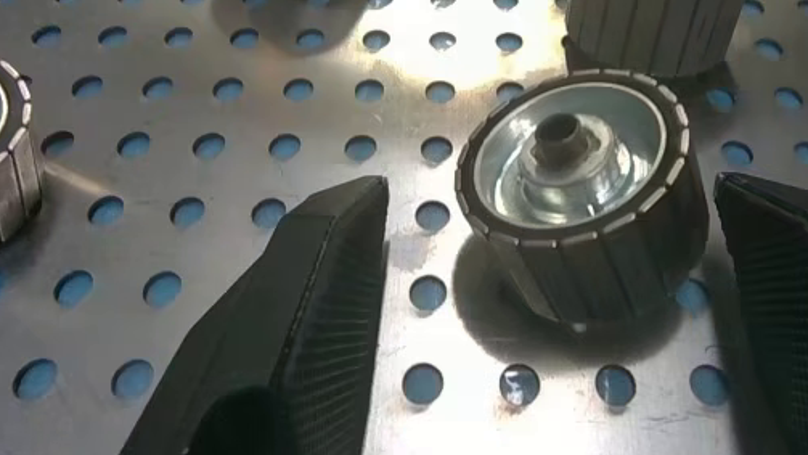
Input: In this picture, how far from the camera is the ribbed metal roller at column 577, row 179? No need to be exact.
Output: 9 centimetres.
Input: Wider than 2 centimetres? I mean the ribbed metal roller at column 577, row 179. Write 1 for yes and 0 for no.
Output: 1
